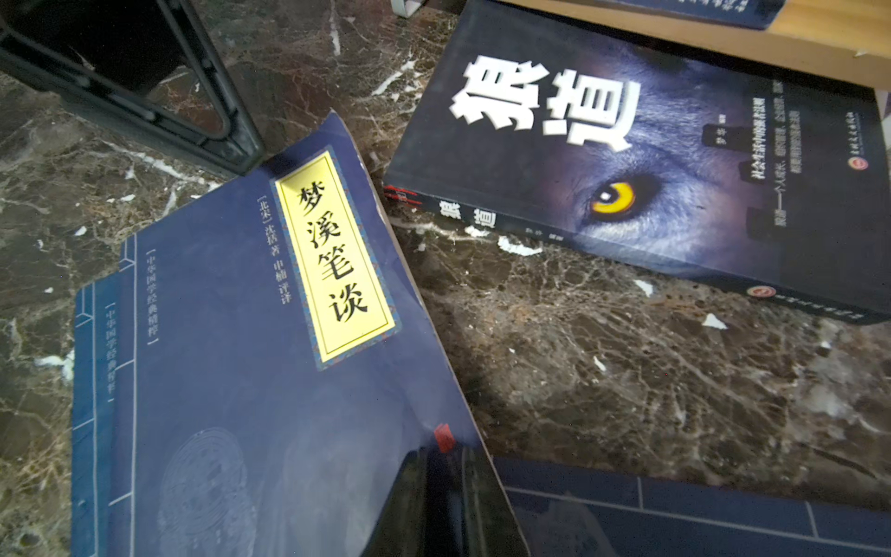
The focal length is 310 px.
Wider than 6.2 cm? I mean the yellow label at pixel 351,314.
No.
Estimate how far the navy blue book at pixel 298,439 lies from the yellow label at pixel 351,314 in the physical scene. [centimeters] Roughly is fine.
It's about 4 cm.
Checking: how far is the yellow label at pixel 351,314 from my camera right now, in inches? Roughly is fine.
About 5 in.
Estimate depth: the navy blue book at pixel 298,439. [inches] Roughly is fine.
The camera is 4 in from the navy blue book at pixel 298,439.
